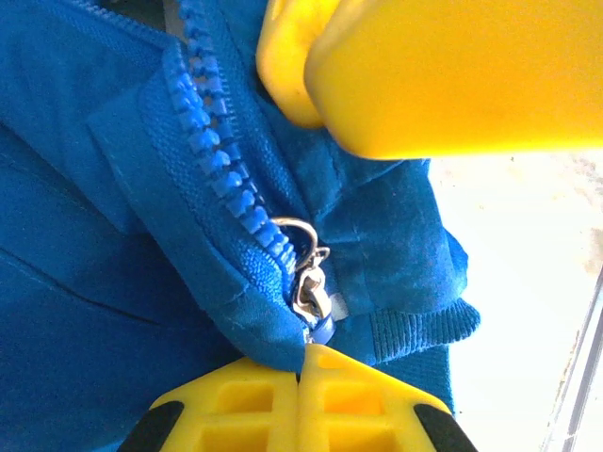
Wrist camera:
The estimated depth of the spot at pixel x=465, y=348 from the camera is 7.0 inches.
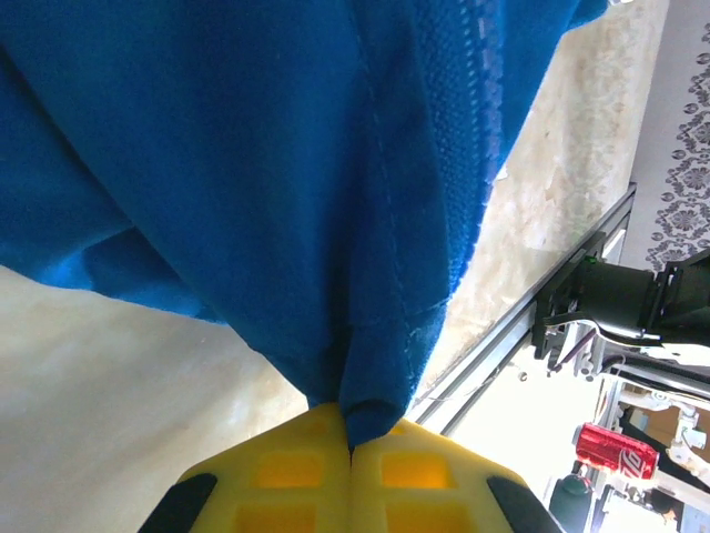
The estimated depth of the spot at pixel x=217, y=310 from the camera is 3.2 inches.
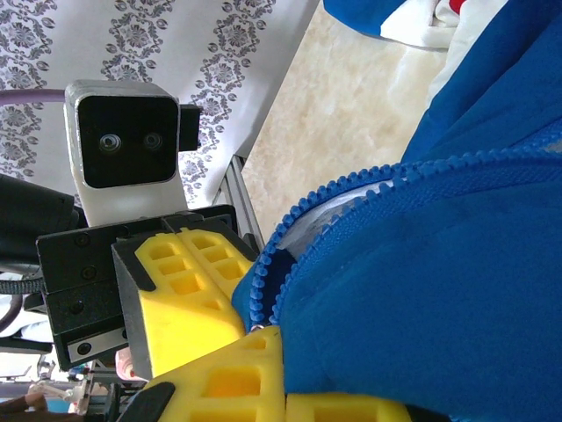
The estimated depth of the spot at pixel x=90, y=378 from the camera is 112.2 inches.
